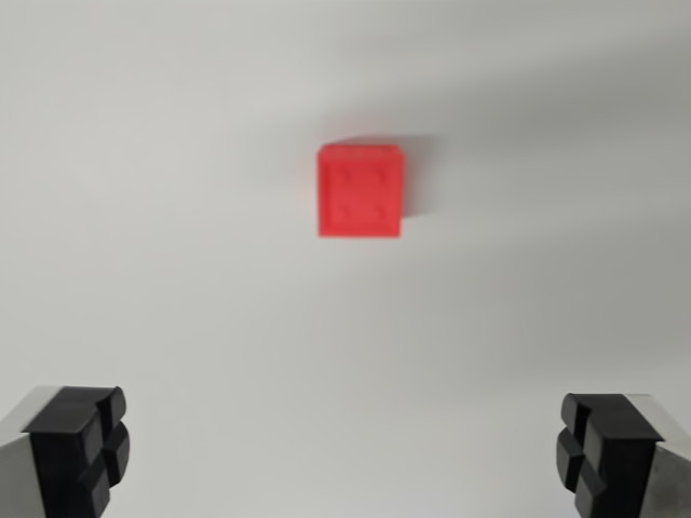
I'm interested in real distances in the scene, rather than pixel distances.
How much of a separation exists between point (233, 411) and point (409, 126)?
0.266 m

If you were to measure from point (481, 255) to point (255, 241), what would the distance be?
16.8 centimetres

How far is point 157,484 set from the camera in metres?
0.472

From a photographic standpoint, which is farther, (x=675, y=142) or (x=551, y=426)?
(x=551, y=426)

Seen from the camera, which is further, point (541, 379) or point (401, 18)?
point (541, 379)

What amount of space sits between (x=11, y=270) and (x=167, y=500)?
23.1 centimetres

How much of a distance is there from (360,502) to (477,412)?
130mm

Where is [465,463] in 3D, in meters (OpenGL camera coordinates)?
(0.093, -0.170, -0.460)

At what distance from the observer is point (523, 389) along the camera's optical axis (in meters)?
0.438

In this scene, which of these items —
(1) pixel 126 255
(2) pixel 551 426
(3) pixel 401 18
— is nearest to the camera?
(3) pixel 401 18

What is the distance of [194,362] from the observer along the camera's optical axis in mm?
437

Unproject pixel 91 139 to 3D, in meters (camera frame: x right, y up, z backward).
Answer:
(-0.185, 0.085, -0.388)

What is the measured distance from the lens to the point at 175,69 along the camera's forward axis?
1.225ft

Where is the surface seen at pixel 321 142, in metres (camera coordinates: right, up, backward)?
(-0.023, 0.083, -0.385)

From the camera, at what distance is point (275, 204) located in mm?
399

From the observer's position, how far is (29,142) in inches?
15.32

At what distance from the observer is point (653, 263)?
1.332 ft

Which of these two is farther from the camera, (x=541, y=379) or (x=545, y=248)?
(x=541, y=379)

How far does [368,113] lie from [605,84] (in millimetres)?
160

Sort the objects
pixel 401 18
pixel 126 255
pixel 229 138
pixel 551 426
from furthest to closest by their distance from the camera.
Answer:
pixel 551 426 > pixel 126 255 > pixel 229 138 > pixel 401 18

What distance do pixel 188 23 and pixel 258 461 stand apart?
342mm

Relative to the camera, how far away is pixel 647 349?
42.6cm

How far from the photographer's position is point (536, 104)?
375 millimetres
